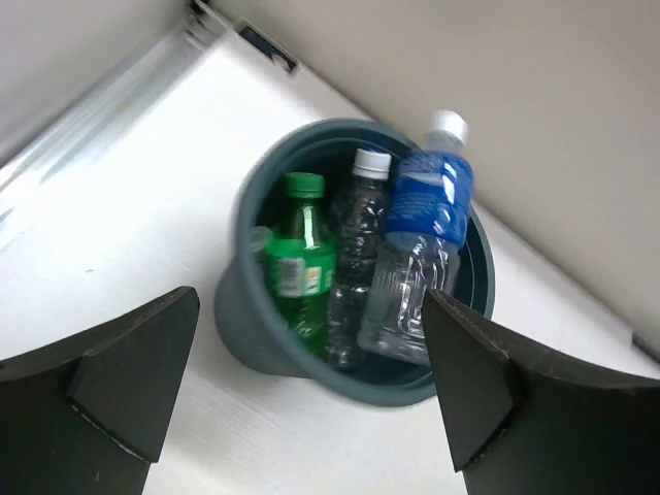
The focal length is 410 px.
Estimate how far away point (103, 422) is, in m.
0.088
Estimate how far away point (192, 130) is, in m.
0.547
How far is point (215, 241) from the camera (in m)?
0.511
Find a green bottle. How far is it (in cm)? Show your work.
Pixel: (301, 252)
Opposite edges: (266, 259), (335, 266)
Apparent size = √((335 − 266)² + (266 − 259)²) = 69 px
True size ≈ 5.6 cm
Distance from the camera = focal length × true size / apparent size = 410 × 5.6 / 69 = 33.3 cm
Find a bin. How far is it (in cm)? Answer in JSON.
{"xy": [384, 373], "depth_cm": 31.9}
